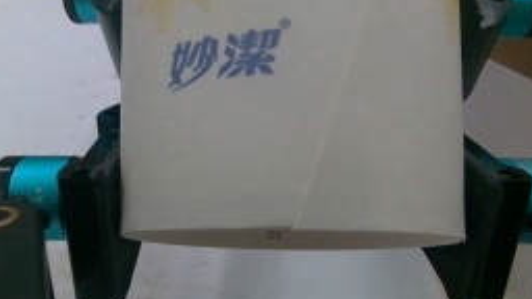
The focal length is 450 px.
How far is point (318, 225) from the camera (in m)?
0.063
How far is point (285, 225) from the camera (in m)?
0.063
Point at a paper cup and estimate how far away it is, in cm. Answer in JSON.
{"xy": [291, 100], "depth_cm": 6.4}
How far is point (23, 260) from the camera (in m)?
0.061
